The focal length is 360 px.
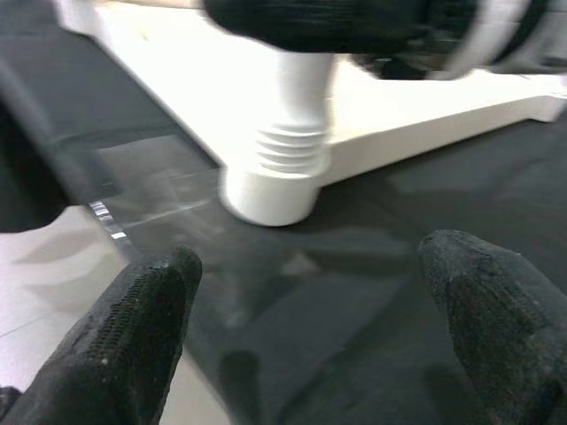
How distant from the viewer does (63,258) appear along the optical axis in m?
0.918

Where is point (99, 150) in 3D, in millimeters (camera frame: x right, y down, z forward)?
(-119, -40, 224)

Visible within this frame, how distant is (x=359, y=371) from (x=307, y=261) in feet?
0.194

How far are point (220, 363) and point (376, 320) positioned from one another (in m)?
0.073

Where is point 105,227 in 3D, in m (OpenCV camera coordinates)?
(-0.092, 0.007, 0.179)

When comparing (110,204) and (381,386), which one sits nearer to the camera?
(381,386)

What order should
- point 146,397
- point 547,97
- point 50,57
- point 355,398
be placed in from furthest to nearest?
point 547,97 > point 50,57 > point 355,398 > point 146,397

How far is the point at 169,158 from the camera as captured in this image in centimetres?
23.0

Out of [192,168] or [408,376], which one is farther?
[192,168]

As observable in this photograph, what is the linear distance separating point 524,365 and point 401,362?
0.099 metres

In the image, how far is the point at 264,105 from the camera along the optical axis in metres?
0.158

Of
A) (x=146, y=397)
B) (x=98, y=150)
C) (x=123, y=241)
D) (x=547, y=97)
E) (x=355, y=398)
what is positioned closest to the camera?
(x=146, y=397)

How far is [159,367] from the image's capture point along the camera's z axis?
0.072 meters

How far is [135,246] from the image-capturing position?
17.2cm

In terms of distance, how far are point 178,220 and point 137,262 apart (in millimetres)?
110

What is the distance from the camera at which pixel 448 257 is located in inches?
3.42

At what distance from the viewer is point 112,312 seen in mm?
67

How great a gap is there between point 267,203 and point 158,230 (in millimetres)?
57

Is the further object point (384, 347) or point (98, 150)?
point (98, 150)

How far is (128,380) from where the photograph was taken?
2.40 inches

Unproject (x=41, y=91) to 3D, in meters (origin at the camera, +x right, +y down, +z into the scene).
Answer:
(-0.183, -0.089, 0.261)

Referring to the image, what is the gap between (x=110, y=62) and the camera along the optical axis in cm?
31.9

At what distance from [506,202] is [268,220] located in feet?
0.667
